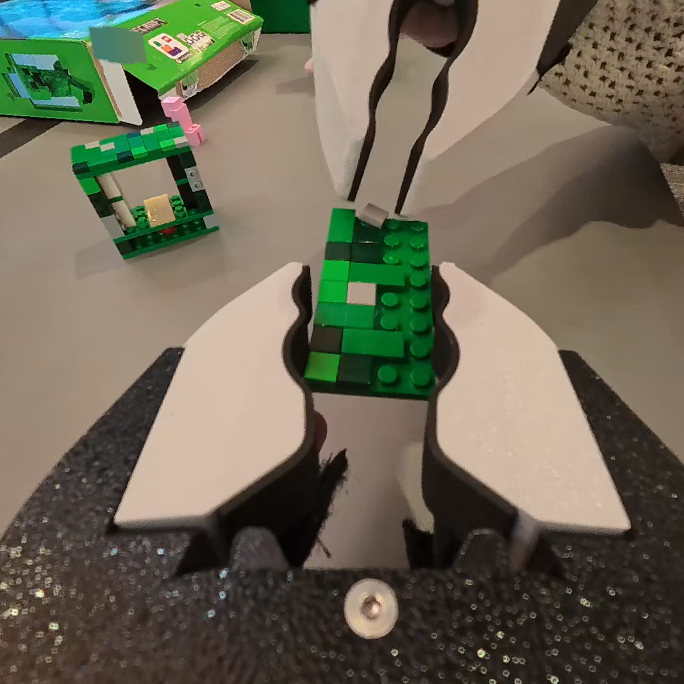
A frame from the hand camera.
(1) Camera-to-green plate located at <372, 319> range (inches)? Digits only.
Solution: 4.6
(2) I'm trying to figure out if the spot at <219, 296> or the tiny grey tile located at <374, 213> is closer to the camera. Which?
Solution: tiny grey tile located at <374, 213>
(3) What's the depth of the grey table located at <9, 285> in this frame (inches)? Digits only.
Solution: 11.3
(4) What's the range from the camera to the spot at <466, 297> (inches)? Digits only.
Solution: 4.2
